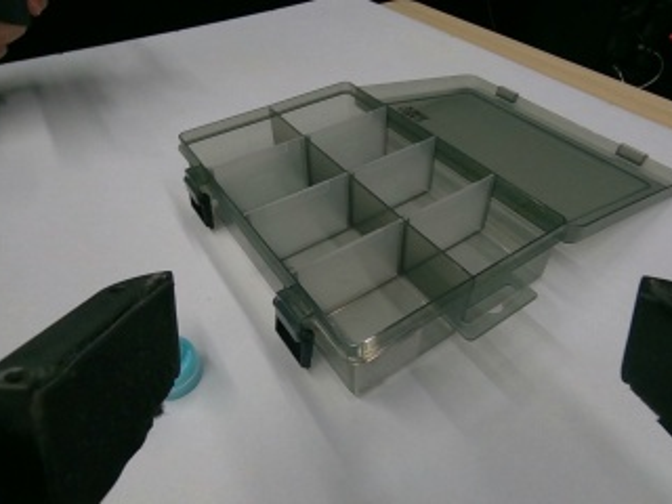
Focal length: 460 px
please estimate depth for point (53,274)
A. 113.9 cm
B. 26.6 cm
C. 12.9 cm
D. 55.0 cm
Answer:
B
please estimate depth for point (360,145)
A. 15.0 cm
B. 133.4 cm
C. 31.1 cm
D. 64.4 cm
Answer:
C
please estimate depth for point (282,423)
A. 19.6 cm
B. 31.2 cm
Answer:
A
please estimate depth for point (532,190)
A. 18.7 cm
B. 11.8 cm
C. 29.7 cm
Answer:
C
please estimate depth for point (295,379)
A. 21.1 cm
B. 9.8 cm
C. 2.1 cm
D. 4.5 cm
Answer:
A
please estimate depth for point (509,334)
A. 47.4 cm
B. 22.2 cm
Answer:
B
